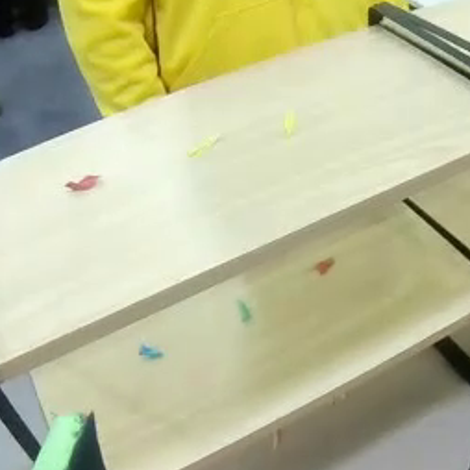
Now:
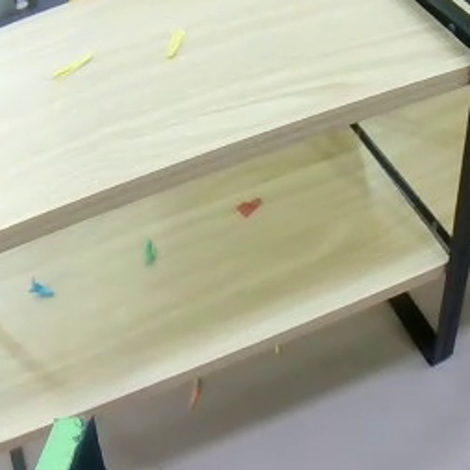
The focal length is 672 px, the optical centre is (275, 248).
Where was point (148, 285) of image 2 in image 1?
[248, 340]
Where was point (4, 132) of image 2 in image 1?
[159, 199]
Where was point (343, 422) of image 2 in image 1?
[414, 451]
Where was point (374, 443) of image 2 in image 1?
[445, 465]
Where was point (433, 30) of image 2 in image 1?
out of view
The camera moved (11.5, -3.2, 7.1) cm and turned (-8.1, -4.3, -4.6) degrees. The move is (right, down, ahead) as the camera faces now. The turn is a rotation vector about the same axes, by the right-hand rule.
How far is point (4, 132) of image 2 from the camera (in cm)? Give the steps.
In image 1: (159, 199)
Lens distortion: too large to triangulate
Depth by eye ≈ 35.3 cm
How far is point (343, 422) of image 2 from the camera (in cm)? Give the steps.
In image 1: (414, 451)
Lens distortion: too large to triangulate
Depth by eye ≈ 58.7 cm
